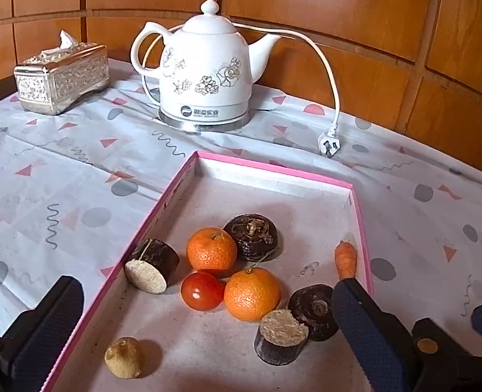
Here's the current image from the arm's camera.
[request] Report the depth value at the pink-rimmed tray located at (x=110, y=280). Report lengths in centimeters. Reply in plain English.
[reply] From the lens, the pink-rimmed tray located at (x=110, y=280) is about 19.3cm away.
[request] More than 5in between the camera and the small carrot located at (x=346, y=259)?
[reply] yes
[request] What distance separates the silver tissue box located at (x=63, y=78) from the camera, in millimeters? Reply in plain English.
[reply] The silver tissue box located at (x=63, y=78) lies at roughly 445mm from the camera.
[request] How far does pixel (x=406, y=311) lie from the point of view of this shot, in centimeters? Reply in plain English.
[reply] The range from the camera to pixel (x=406, y=311) is 23.7cm.
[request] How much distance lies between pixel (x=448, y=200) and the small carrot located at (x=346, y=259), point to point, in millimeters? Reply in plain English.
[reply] The real-world distance between pixel (x=448, y=200) and the small carrot located at (x=346, y=259) is approximately 247mm.
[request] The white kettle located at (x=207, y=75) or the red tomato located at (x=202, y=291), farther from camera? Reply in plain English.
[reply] From the camera's viewpoint, the farther of the white kettle located at (x=207, y=75) and the red tomato located at (x=202, y=291) is the white kettle.
